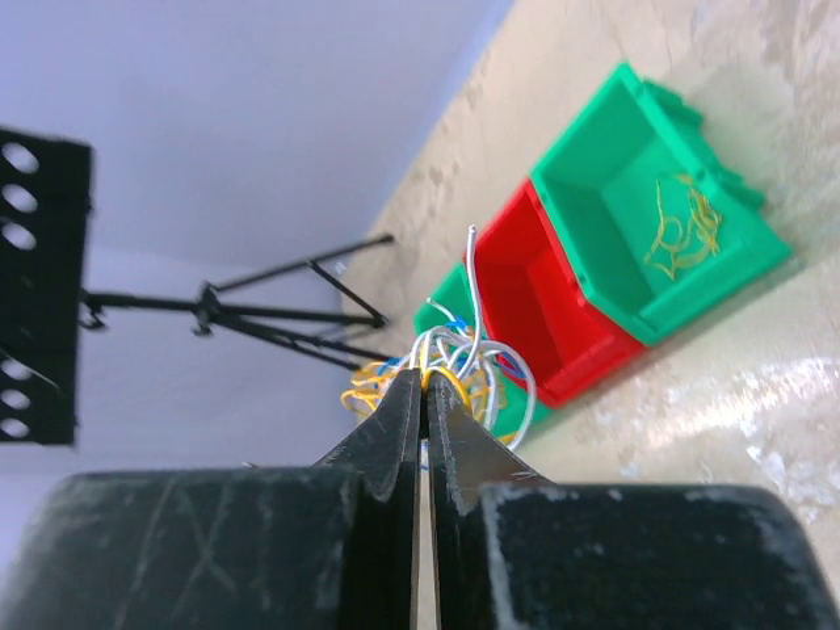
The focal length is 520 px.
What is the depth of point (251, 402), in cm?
94.9
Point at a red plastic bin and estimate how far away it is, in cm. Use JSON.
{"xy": [538, 311], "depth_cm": 55.0}
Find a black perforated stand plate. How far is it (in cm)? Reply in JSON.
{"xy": [45, 173], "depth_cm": 53.2}
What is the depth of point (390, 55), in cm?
71.3
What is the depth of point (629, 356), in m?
0.422
